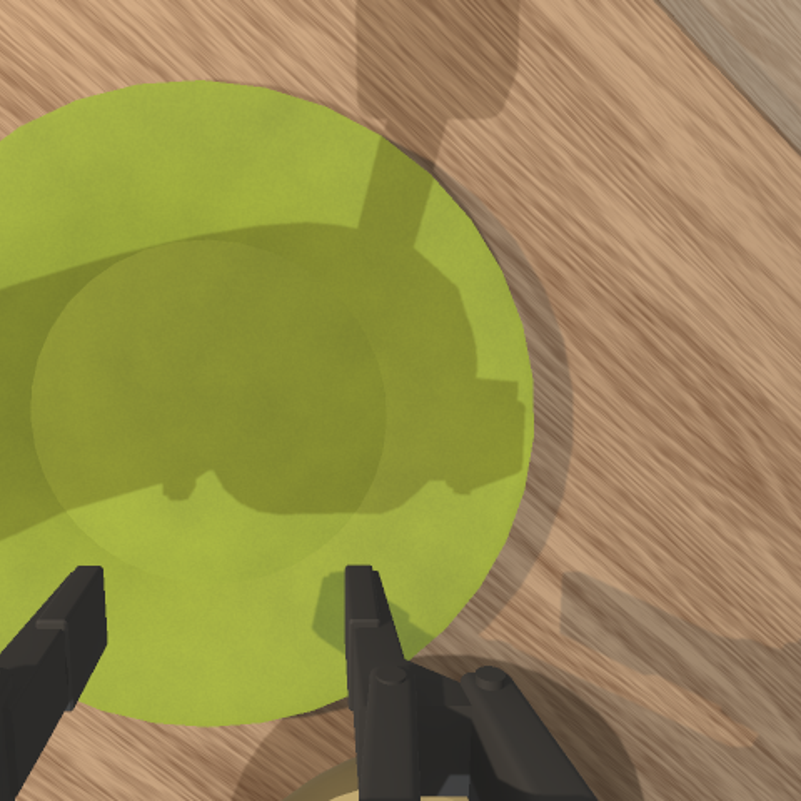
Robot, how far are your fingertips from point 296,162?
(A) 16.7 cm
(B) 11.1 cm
B
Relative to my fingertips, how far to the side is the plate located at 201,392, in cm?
1.4 cm to the left
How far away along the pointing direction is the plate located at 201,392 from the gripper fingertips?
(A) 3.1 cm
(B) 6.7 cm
B
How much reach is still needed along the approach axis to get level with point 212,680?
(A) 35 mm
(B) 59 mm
B
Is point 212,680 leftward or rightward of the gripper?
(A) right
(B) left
B
